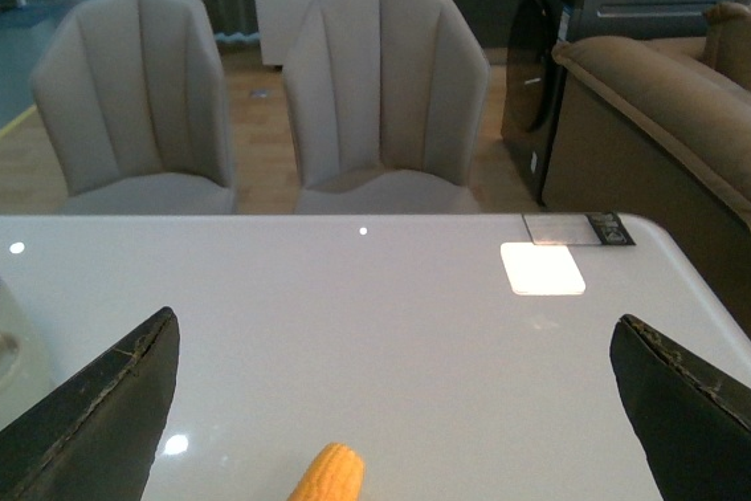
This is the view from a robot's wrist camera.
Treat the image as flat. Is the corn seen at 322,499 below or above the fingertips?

below

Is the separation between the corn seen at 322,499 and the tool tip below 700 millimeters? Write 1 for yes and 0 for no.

1

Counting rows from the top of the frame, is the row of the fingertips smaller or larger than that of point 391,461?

smaller

